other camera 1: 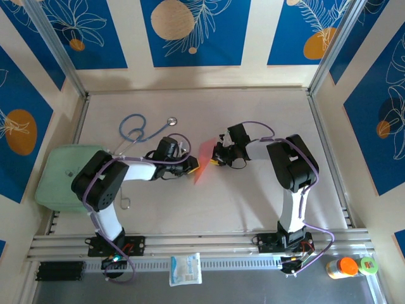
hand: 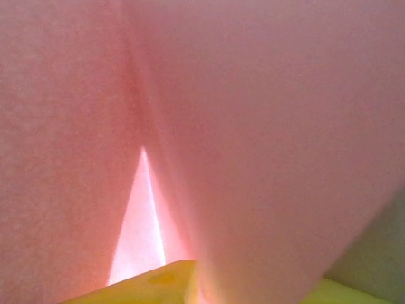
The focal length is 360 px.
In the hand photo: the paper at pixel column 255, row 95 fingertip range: 4.9 cm
